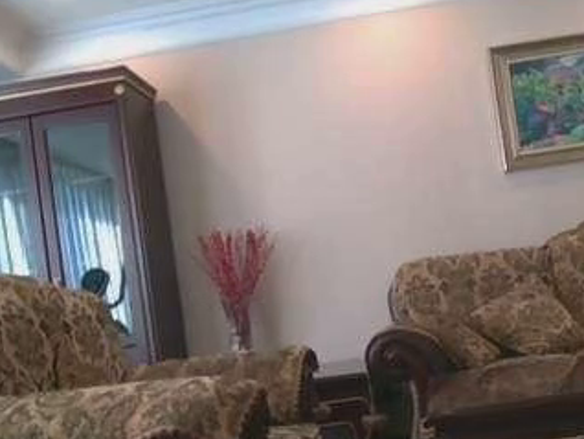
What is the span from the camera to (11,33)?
4156mm

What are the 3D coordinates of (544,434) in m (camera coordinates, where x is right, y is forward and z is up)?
(0.574, 1.562, -0.489)

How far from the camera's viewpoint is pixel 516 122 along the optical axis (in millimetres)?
3701

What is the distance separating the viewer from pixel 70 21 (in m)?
4.176

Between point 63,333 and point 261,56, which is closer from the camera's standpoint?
point 63,333

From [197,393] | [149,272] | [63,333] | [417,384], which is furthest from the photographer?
[149,272]

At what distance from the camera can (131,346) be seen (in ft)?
11.471

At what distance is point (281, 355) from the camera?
2.388m

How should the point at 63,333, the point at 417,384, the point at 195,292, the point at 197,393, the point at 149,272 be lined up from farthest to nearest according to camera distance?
the point at 195,292, the point at 149,272, the point at 417,384, the point at 63,333, the point at 197,393

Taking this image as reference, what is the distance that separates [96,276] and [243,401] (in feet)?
7.749

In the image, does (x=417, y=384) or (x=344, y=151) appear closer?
(x=417, y=384)

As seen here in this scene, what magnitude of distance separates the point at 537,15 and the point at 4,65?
280.6 centimetres

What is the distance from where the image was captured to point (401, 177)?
12.438 ft

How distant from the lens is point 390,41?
3.888 m

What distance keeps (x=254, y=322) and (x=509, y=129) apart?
1668 mm

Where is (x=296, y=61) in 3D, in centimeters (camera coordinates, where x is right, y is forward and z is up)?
(3.6, 397.1, 83.0)

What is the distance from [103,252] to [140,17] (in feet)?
4.411

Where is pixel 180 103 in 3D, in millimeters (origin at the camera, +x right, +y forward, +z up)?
(-583, 4066, 611)

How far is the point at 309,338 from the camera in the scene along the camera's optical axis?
3667 mm

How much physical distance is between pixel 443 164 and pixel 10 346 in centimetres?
249.3

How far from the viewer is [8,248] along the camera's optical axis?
3.728 m

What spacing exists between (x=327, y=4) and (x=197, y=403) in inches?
118.08

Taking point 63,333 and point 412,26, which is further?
point 412,26
